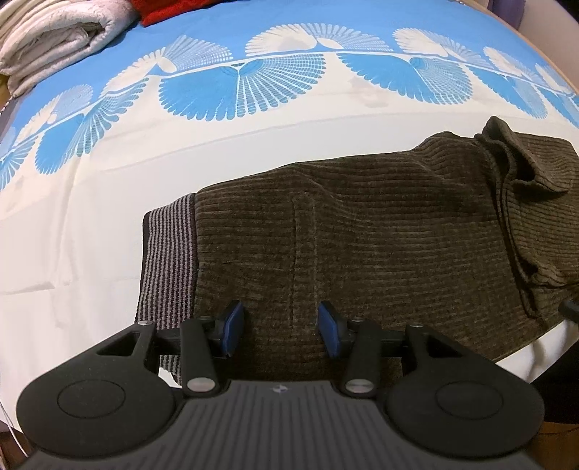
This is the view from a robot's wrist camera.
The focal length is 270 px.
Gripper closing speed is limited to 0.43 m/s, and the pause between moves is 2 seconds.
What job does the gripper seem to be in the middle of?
Folding or spreading out clothing
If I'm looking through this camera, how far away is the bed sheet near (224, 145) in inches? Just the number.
11.7
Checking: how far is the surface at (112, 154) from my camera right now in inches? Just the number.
12.1
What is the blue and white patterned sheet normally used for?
It is normally used to cover a mattress.
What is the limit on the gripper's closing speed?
0.43 m/s
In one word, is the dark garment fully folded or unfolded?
Unfolded
